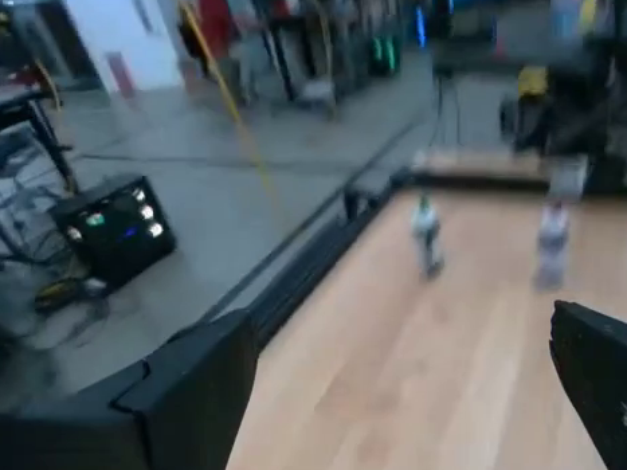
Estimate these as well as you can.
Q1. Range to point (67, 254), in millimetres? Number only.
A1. 2703

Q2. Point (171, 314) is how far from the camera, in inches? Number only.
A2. 83.2

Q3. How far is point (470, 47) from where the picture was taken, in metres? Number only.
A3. 1.141

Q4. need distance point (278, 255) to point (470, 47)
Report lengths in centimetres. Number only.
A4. 145.9

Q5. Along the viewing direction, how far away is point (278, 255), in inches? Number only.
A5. 91.2

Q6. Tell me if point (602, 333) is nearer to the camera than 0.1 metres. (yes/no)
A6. Yes

